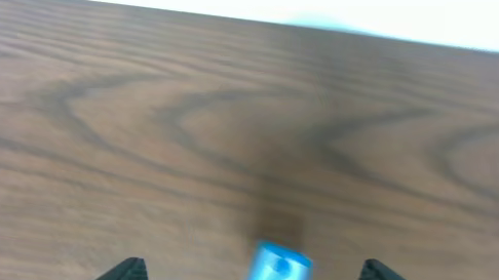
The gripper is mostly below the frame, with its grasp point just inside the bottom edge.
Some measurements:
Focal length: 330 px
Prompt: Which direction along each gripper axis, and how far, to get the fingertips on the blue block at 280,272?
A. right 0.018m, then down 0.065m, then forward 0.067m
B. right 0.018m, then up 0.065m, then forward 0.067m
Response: A

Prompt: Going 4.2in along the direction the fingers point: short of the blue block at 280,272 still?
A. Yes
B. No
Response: B

